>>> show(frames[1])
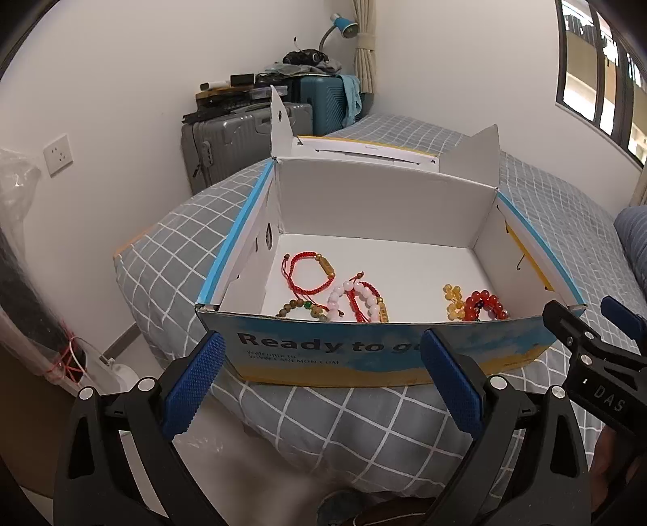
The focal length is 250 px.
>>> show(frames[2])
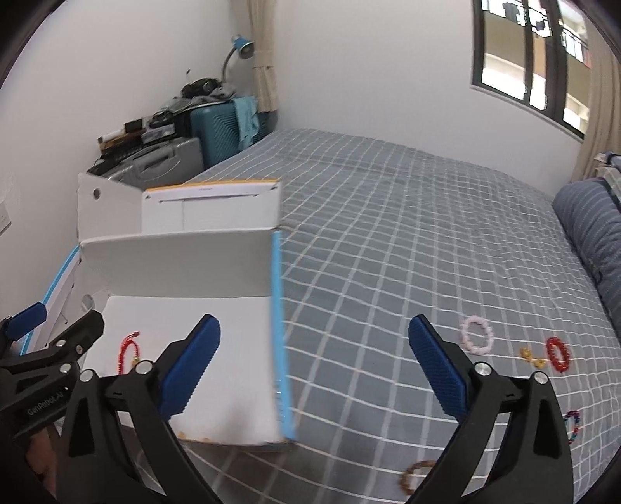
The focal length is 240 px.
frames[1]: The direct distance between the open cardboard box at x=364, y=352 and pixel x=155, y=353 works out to 0.38 m.
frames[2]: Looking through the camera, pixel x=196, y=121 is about 0.79 m away.
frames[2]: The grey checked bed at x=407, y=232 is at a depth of 0.54 m.
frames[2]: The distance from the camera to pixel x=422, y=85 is 0.81 m.
